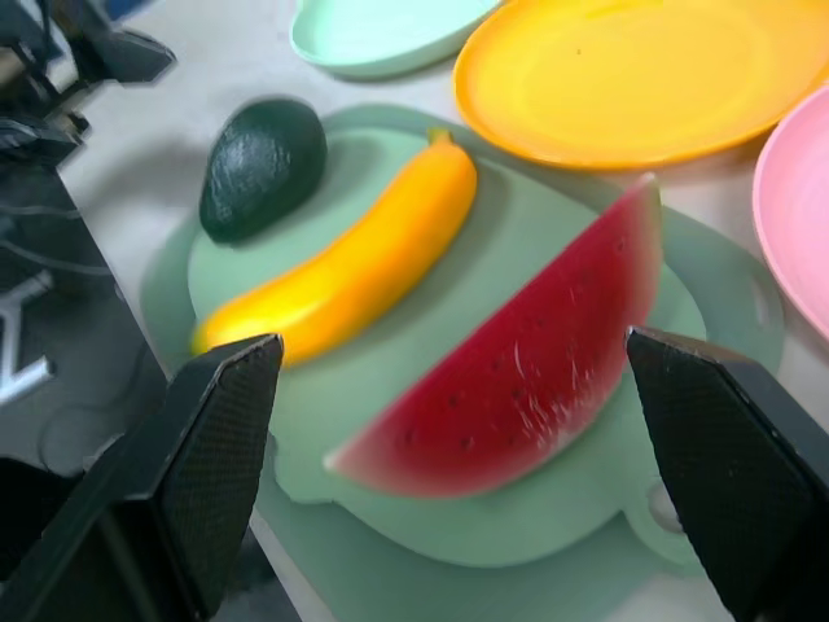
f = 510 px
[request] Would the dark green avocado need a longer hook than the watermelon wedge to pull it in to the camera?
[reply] yes
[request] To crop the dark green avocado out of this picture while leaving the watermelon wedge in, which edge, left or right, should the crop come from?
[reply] left
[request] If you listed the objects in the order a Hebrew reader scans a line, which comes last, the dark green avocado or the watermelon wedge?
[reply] the dark green avocado
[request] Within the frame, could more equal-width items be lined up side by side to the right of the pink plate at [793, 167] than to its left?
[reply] no
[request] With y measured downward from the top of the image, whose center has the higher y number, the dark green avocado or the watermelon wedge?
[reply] the watermelon wedge
